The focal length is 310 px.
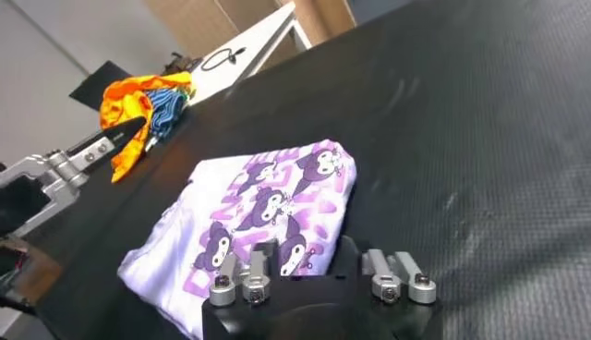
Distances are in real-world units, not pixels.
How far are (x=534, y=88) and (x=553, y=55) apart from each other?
0.038 m

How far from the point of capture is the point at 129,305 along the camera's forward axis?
1.155ft

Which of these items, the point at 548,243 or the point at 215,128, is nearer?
the point at 548,243

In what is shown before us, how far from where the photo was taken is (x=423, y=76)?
1.059 feet

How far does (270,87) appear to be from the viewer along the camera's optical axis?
1.934ft

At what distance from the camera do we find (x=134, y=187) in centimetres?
68.3

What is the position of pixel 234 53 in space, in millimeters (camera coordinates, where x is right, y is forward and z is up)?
(-231, 1105, 445)

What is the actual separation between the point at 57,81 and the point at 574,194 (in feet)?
13.390

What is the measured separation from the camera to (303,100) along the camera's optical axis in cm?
46.2

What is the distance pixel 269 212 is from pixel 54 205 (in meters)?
0.146

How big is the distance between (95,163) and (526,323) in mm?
266

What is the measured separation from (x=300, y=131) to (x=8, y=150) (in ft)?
11.882

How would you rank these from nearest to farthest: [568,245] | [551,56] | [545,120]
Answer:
[568,245]
[545,120]
[551,56]

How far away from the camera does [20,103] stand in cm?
290.1

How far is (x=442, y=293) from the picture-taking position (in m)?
0.172

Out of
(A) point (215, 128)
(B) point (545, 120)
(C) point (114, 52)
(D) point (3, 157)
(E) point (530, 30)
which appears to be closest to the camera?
(B) point (545, 120)

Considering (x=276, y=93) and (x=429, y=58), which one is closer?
(x=429, y=58)

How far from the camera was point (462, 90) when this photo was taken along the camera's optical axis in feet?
0.905

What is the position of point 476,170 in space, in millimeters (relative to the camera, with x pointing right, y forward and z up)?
(126, 212, 3)

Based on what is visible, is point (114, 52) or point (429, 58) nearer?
point (429, 58)

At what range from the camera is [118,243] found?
50.7cm

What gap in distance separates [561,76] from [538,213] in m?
0.125

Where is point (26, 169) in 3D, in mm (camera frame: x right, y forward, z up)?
(-169, 188, 4)
